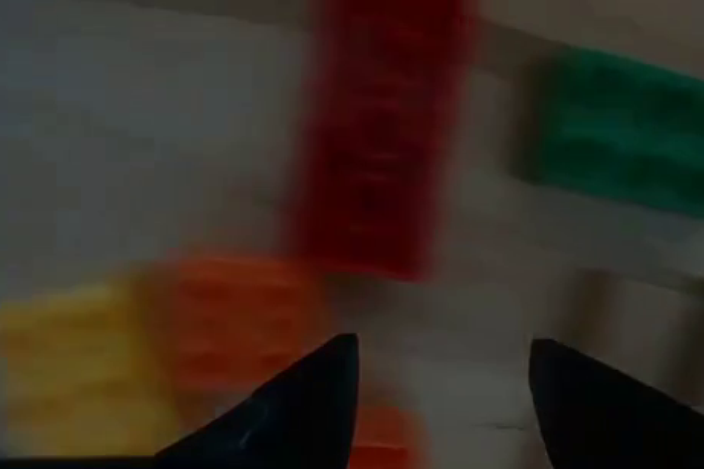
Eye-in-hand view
Operator: Does the red brick at (x=376, y=136) appear to the left or to the right of the green brick at (x=658, y=136) in the frame?
Robot: Left.
Operator: Would a 40 mm advance of the gripper leave its fingertips short of the spot where they're even with the green brick at (x=658, y=136)? Write 1 for yes and 0 for no.
Robot: 0
